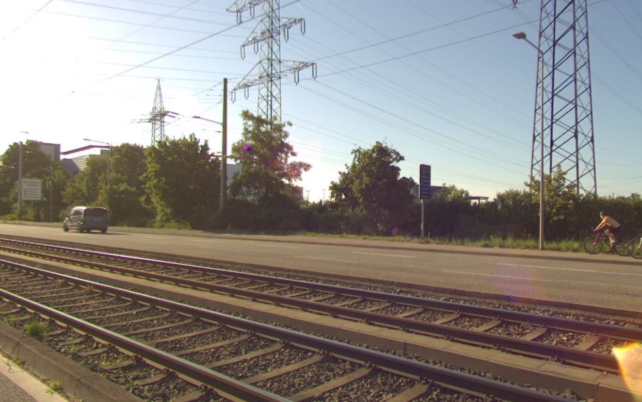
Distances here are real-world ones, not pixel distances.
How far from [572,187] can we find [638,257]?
6884 millimetres

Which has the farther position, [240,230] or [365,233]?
[240,230]

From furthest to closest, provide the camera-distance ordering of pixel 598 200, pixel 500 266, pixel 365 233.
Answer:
pixel 365 233 → pixel 598 200 → pixel 500 266

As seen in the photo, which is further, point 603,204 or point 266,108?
point 266,108

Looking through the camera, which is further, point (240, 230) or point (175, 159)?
point (175, 159)

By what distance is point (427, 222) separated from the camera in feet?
86.4

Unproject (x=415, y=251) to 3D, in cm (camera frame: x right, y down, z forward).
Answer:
(412, 213, 2092)

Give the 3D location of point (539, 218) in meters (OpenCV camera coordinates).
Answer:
(10.78, 0.83, 23.27)

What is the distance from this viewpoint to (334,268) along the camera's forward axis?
43.4ft

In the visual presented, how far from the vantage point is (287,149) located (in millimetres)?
36693

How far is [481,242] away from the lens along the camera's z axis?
903 inches

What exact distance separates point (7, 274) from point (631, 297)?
1434 centimetres

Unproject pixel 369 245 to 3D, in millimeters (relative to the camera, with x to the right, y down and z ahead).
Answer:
(2338, 2057, 23121)

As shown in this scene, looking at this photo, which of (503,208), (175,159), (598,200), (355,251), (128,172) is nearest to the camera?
(355,251)

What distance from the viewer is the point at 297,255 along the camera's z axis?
1763cm

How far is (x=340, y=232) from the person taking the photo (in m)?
30.2

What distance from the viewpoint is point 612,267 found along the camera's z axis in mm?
13866

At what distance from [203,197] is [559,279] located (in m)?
33.8

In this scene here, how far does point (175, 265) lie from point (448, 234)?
1664 centimetres

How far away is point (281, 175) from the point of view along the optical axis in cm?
3663

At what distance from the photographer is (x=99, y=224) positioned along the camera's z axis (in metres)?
35.5

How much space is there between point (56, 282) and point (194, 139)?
32538mm

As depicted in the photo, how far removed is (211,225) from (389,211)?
47.7ft
